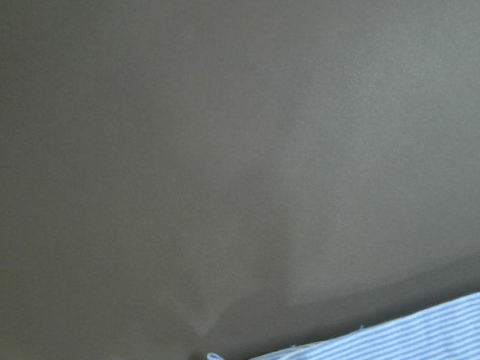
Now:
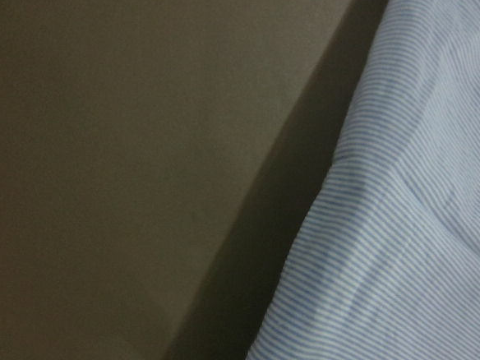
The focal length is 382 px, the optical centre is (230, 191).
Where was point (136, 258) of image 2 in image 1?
out of view
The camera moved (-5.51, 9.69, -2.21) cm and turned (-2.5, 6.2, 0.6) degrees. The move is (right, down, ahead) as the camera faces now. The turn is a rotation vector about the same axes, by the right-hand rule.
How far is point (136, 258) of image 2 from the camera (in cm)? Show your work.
Match in image 1: out of view, so can't triangulate
Depth ≈ 15.6 cm
